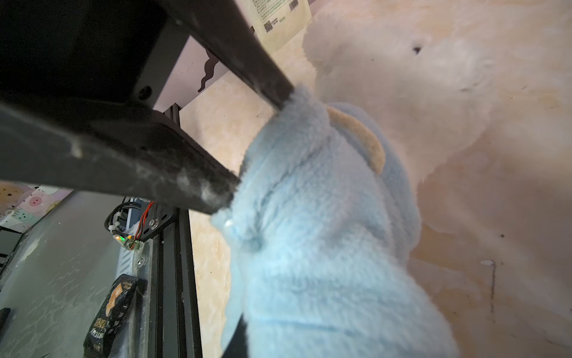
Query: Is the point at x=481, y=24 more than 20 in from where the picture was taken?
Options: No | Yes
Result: No
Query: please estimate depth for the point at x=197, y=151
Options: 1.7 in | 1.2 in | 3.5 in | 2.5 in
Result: 3.5 in
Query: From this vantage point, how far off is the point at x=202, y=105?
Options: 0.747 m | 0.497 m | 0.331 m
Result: 0.497 m
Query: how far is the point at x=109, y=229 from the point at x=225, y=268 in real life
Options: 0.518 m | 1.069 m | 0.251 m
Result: 0.251 m
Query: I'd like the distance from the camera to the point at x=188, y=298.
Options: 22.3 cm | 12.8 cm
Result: 22.3 cm
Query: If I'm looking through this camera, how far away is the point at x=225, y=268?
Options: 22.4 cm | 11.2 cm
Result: 22.4 cm
